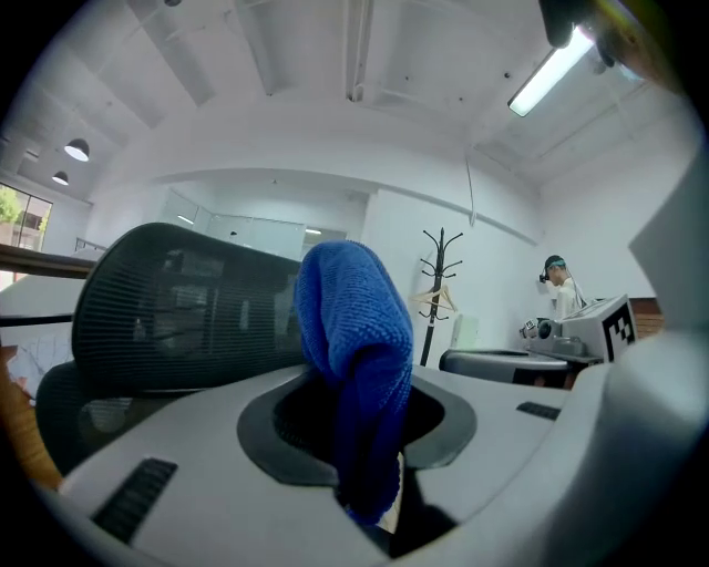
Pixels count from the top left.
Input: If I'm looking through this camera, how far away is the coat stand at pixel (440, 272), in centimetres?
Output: 118.9
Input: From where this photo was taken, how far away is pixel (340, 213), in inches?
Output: 129.2
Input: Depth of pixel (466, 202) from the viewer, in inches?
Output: 57.2
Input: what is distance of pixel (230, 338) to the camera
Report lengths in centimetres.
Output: 15.3
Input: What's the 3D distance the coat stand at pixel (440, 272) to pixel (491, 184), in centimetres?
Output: 151.4
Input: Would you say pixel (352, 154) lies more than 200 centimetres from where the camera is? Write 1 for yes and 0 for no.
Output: 0
